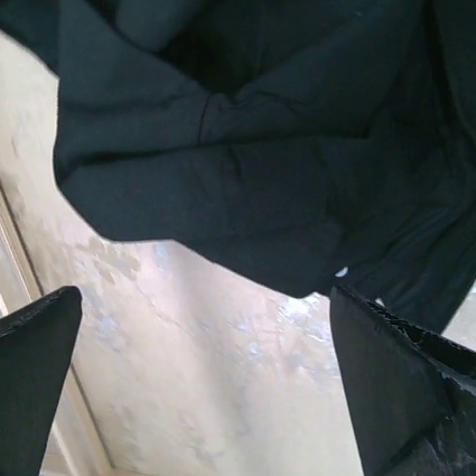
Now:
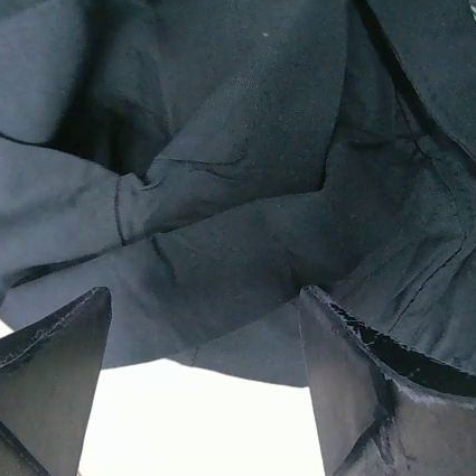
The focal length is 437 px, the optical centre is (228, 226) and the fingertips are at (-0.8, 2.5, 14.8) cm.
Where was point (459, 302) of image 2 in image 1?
[434, 259]
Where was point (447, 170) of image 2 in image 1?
[454, 154]
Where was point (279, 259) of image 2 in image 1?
[321, 183]
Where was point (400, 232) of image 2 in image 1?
[410, 189]
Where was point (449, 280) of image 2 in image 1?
[431, 240]
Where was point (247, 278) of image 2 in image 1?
[293, 194]
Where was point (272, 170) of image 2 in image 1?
[332, 117]
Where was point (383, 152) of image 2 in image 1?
[412, 128]
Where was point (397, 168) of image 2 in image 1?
[419, 142]
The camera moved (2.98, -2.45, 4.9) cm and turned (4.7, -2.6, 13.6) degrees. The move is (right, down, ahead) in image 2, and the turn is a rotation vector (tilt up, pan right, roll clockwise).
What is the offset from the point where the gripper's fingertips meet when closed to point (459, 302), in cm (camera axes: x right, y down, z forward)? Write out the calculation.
Match in image 1: (434, 259)
Lens distortion: small
Corrected for the turn = (434, 259) rotated by (-4.7, 2.6, -13.6) degrees = (466, 243)
Disparity in y = 243 − 302 = -59 px
Pixels from centre = 243 − 226 = 17 px
Depth = (focal length × move down − pixels from centre × move ahead) ÷ disparity = (437 × (-2.45) − 17 × 4.9) ÷ (-59) = (-1070.65 − 83.3) ÷ (-59) = -1153.95 ÷ (-59) = 19.6 cm
Right of the camera = (x − centre x) × depth ÷ focal length = (459 − 228) × 19.6 ÷ 437 = 10.4 cm
Down from the camera = (y − centre y) × depth ÷ focal length = (302 − 226) × 19.6 ÷ 437 = 3.4 cm
Offset = (right, down, depth) − fingertips = (10.4, 3.4, 19.6) − (-0.8, 2.5, 14.8) = (11.2, 0.9, 4.8) cm
Between the fingers? no
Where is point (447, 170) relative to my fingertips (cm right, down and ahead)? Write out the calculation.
Match in image 1: (454, 154)
Lens distortion: small
Corrected for the turn = (454, 154) rotated by (-4.7, 2.6, -13.6) degrees = (456, 135)
Disparity in y = 135 − 170 = -35 px
Pixels from centre = 135 − 226 = -91 px
Depth = (focal length × move down − pixels from centre × move ahead) ÷ disparity = (437 × (-2.45) − (-91) × 4.9) ÷ (-35) = (-1070.65 − (-445.9)) ÷ (-35) = -624.75 ÷ (-35) = 17.9 cm
Right of the camera = (x − centre x) × depth ÷ focal length = (447 − 228) × 17.9 ÷ 437 = 9.0 cm
Down from the camera = (y − centre y) × depth ÷ focal length = (170 − 226) × 17.9 ÷ 437 = -2.3 cm
Offset = (right, down, depth) − fingertips = (9.0, -2.3, 17.9) − (-0.8, 2.5, 14.8) = (9.8, -4.8, 3.1) cm
Between the fingers? no
